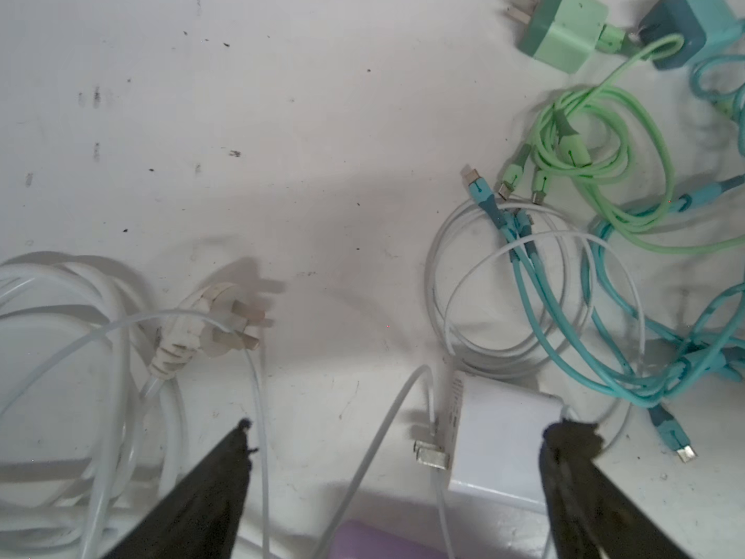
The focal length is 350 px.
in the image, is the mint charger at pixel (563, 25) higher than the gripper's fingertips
Yes
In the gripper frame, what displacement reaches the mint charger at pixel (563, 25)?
Right by 11.4 cm, up by 10.3 cm and forward by 20.0 cm
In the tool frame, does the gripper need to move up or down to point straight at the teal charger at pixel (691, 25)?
Up
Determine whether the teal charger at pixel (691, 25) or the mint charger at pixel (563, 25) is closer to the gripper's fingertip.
The mint charger
